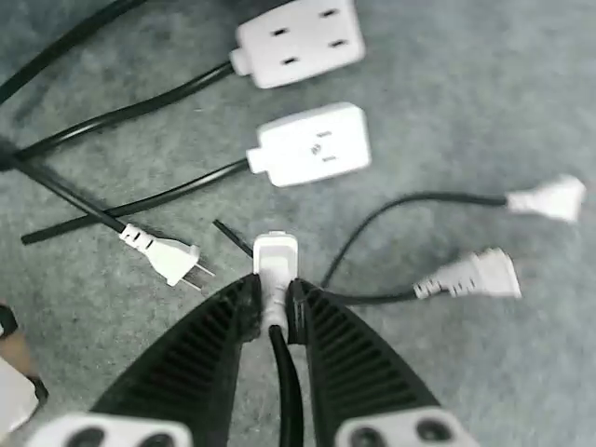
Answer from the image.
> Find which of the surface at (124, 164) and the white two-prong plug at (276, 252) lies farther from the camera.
the surface at (124, 164)
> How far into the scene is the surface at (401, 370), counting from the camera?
90 mm
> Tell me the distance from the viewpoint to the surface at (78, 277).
224 mm
